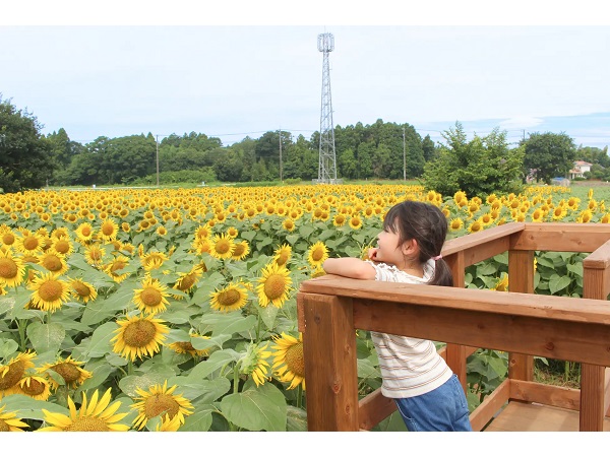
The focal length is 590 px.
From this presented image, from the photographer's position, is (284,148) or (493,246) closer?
(493,246)

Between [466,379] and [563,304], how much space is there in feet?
4.67

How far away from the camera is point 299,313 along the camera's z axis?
61.0 inches

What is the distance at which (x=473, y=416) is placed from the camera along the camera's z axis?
7.64ft

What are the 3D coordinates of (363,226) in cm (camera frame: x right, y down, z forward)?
(57, -1, 570)

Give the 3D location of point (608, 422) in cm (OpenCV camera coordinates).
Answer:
(125, 80, 243)

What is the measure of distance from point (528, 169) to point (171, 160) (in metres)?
31.3

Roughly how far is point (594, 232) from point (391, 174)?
168 feet

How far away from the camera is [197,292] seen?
218cm

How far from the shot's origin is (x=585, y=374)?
2043 mm

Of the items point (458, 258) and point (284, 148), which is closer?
point (458, 258)

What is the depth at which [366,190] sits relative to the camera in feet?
56.7

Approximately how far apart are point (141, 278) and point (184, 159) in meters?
47.3

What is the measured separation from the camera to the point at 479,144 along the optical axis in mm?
12500

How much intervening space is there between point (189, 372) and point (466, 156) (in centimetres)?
1150

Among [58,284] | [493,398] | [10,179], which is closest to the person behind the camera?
[58,284]

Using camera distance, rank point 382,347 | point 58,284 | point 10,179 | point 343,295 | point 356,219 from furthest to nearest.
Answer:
point 10,179 → point 356,219 → point 58,284 → point 382,347 → point 343,295

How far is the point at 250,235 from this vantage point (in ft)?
19.9

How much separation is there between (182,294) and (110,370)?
0.42 meters

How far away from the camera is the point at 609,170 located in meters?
65.7

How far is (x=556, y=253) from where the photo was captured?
13.7ft

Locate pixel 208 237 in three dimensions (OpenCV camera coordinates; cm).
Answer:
(-60, 5, 366)

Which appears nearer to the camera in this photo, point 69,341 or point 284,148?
point 69,341
